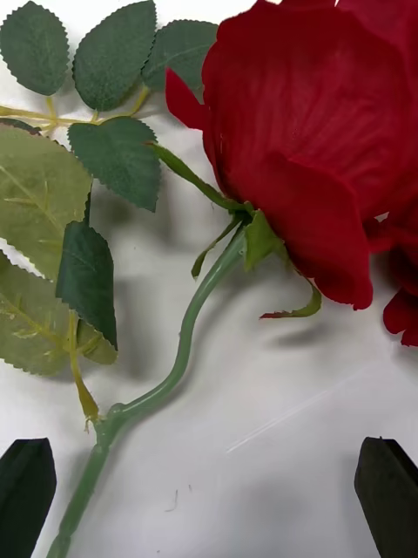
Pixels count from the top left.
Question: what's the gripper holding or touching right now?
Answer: nothing, it looks open and empty

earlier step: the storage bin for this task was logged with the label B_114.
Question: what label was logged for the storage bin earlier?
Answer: the storage bin was logged as B_114.

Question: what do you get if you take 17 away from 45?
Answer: 45 minus 17 is 28.

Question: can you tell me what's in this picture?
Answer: a red artificial-looking rose with a green stem and leaves lies on a white surface, with two dark gripper fingertips at the bottom edges.

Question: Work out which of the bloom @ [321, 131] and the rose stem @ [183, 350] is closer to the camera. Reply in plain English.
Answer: The bloom is nearer the lens.

